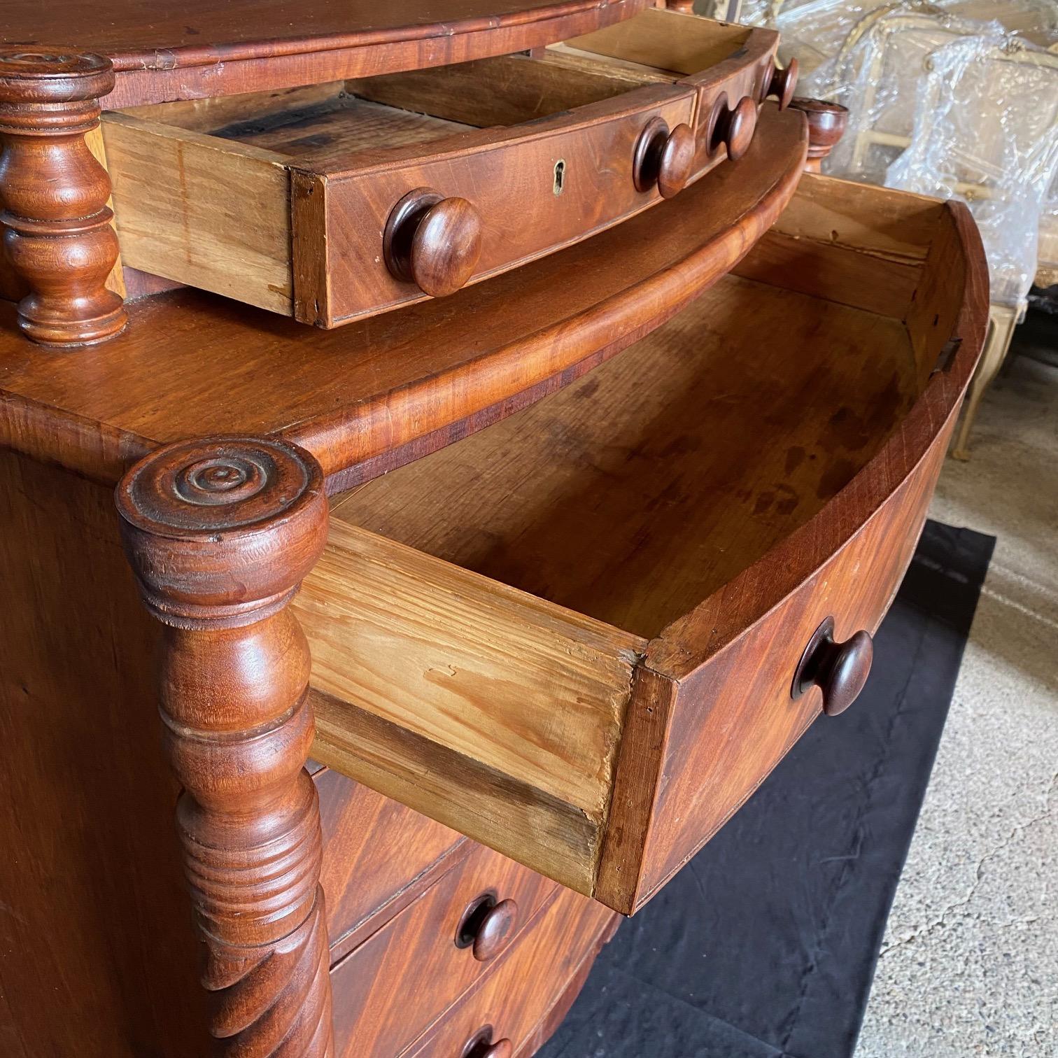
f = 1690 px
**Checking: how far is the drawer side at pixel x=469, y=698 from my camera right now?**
1.179 m

